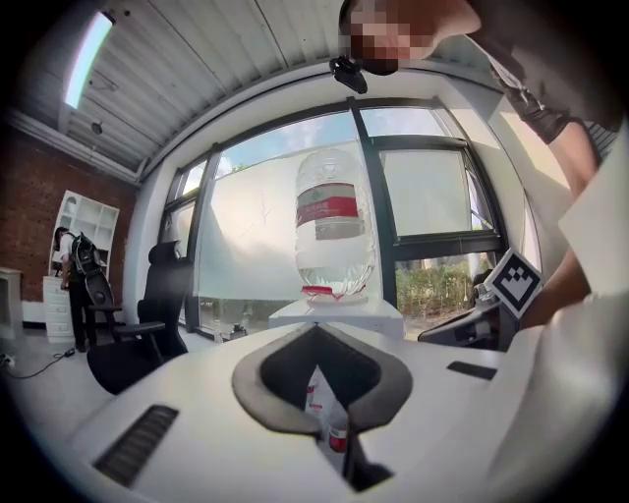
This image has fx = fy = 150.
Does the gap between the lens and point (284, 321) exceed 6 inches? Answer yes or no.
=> Yes
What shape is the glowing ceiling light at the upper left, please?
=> A long, narrow strip
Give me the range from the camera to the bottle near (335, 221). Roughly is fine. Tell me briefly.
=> The depth is 14 inches.
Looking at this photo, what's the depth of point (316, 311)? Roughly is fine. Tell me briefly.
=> Approximately 12 inches.
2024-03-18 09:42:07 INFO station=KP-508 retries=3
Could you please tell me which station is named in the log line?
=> The station named in the log line is KP-508.
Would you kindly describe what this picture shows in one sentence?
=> A fisheye view of a bright room shows dark gripper jaws in front of a large clear water jug by the windows, with a person leaning in at the right and another standing near white shelves at the left.
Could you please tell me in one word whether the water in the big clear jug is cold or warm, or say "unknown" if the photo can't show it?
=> Unknown
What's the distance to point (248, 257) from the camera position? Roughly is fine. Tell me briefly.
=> Looks like 44 inches.
